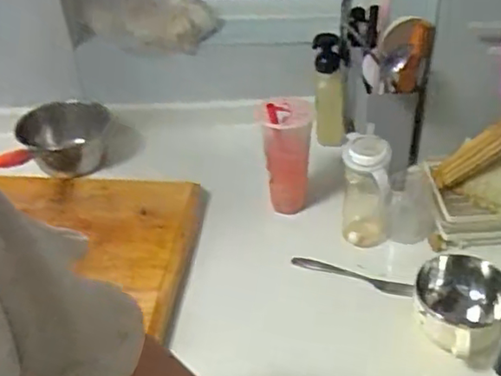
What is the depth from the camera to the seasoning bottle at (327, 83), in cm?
110.9
